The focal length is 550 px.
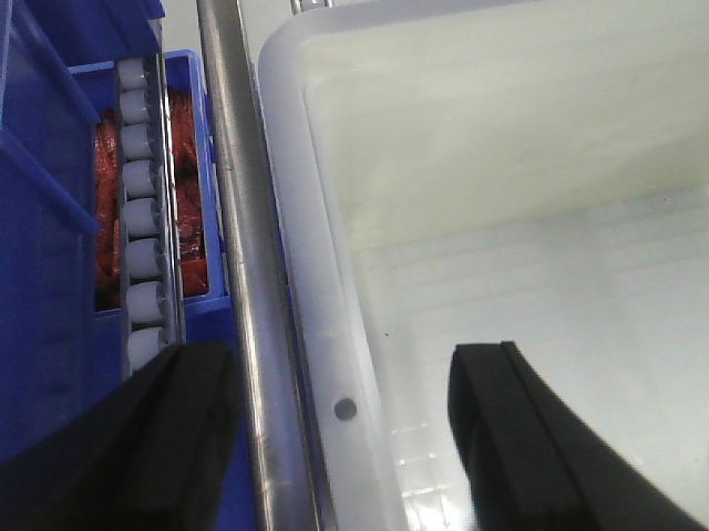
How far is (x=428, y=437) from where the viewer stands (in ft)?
1.16

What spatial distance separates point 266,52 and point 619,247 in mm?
314

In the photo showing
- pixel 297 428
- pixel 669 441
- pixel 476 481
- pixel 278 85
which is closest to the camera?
pixel 476 481

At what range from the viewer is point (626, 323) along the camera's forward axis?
1.259 feet

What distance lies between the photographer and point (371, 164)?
275mm

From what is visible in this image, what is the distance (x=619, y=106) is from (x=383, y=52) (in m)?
0.14

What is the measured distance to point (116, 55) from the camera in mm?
456

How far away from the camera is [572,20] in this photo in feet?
0.71

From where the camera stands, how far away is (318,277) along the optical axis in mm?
175

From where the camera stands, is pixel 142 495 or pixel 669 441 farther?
pixel 669 441

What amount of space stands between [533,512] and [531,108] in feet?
0.74

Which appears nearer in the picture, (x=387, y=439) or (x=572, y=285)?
(x=387, y=439)

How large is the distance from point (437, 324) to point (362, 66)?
0.726 feet

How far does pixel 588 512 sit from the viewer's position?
6.7 cm

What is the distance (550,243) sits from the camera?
16.06 inches

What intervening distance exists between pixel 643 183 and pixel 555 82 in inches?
7.23

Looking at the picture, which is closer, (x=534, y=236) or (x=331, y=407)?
(x=331, y=407)

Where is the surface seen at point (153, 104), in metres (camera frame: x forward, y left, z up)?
(0.473, 0.160, 0.118)

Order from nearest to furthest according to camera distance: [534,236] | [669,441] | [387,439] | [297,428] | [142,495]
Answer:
[142,495]
[387,439]
[297,428]
[669,441]
[534,236]

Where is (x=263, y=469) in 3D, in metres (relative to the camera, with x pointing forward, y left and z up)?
(0.292, 0.041, -0.121)

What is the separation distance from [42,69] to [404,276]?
0.28 m

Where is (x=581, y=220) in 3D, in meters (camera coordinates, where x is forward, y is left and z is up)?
(0.413, -0.180, 0.016)

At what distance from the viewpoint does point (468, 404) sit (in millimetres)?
98
